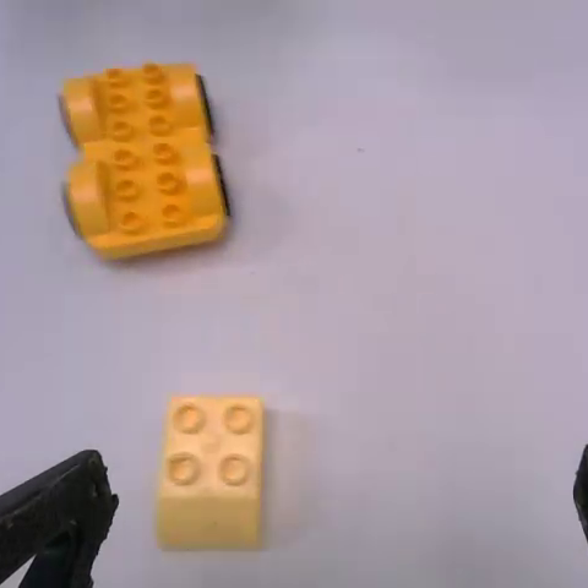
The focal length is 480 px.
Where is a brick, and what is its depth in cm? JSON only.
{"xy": [211, 479], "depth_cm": 14.8}
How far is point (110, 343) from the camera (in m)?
0.19
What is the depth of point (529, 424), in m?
0.18
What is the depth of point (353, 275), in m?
0.21
